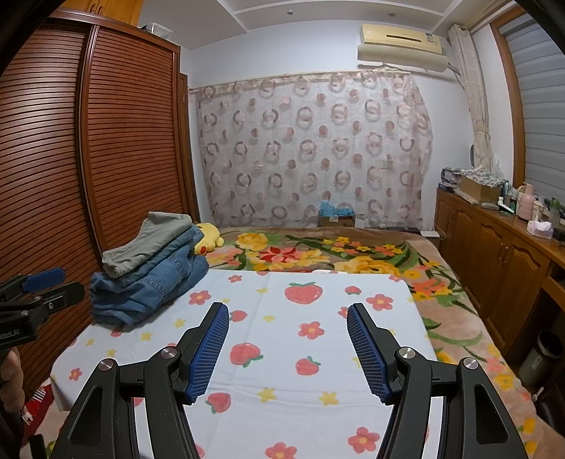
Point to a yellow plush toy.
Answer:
(207,237)

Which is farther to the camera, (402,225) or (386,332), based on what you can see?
(402,225)

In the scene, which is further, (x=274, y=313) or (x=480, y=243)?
(x=480, y=243)

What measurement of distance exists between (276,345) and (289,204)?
1981mm

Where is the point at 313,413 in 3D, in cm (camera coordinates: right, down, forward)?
(3.7, 22.0, 21.7)

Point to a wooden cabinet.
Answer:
[515,254]

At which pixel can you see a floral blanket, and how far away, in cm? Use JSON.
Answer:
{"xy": [326, 254], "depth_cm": 124.7}

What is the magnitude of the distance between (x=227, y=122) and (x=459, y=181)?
2.201m

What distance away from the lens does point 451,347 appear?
0.524 meters

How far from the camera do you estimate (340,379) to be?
264 millimetres

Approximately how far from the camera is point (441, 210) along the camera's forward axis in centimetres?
181.6

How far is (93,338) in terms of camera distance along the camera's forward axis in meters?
0.327

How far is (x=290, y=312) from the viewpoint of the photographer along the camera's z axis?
41.6 cm

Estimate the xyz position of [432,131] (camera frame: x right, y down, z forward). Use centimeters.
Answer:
(139.3, -95.0, 173.8)

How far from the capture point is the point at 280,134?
2.072 metres

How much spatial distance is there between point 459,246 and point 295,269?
139.7 centimetres

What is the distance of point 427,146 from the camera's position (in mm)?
1781

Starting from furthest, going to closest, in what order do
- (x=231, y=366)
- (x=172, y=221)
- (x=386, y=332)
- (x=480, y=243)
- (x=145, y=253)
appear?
(x=480, y=243) > (x=172, y=221) > (x=145, y=253) > (x=231, y=366) > (x=386, y=332)

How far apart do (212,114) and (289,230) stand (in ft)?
5.006

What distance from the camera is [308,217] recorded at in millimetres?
2268
